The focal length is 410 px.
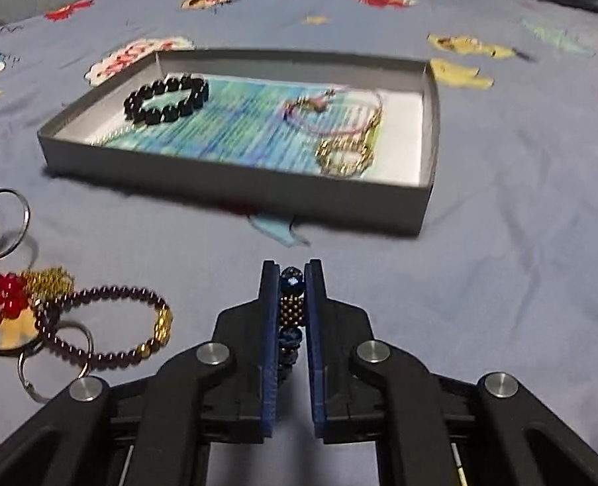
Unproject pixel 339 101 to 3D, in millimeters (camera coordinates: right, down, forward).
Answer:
(37, -125, 345)

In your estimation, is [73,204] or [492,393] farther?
[73,204]

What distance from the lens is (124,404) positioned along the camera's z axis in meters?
0.066

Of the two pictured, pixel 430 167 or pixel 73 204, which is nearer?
pixel 430 167

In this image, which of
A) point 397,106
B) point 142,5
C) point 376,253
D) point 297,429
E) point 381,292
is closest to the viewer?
point 297,429

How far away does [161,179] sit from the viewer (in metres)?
0.252

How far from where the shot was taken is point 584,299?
7.18 inches

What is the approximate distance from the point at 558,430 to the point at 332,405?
3.9 centimetres

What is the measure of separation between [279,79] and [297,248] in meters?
0.227

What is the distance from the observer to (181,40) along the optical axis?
493 mm

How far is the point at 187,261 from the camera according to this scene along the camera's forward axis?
0.215 meters

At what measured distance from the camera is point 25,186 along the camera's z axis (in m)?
0.271

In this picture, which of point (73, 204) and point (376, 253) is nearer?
point (376, 253)

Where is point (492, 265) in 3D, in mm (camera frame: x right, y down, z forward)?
(106, 15, 206)

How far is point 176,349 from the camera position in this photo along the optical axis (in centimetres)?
17.3

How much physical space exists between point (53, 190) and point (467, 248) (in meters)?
0.287

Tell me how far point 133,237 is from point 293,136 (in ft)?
0.484

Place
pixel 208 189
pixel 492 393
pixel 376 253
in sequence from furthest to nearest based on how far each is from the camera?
pixel 208 189, pixel 376 253, pixel 492 393

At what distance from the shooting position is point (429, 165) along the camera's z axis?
0.774 ft

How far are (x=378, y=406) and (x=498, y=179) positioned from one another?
24.4 cm

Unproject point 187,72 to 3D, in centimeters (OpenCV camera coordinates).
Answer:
(-12.1, -18.0, 39.8)

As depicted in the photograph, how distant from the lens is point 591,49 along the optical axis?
513mm

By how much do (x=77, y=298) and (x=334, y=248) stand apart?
0.141 metres
